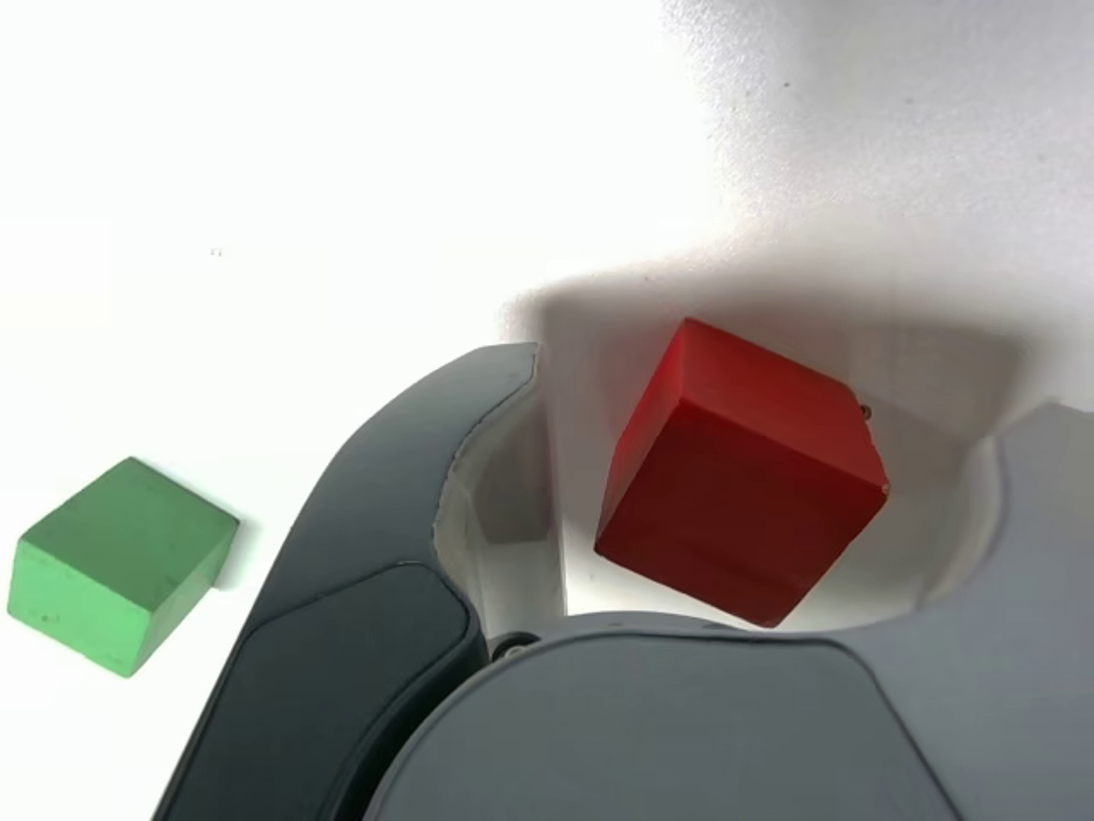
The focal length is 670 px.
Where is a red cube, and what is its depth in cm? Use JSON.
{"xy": [744, 481], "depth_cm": 11.6}
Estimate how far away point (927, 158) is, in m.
0.120
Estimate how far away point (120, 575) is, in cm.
18.2
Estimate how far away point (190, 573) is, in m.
0.193
